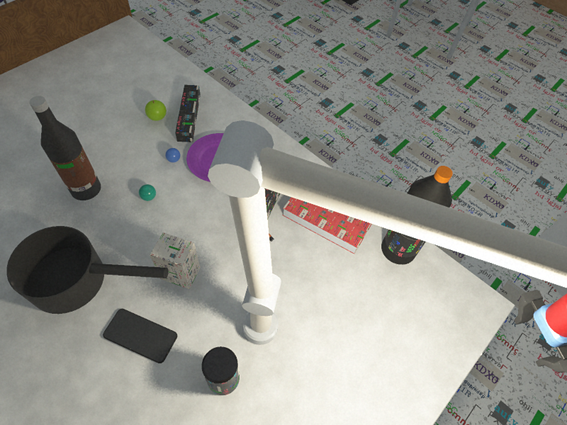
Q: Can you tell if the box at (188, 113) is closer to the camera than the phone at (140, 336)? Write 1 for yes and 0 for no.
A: 0
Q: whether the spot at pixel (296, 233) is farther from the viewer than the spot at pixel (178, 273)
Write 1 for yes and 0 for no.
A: 1
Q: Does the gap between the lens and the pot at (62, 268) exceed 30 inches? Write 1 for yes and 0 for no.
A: 1
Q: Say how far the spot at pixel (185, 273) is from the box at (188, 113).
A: Looks like 20.6 inches.
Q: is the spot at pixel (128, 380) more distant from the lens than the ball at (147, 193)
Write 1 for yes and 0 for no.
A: 0
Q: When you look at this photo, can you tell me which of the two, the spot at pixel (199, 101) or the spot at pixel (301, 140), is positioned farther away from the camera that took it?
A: I think the spot at pixel (301, 140).
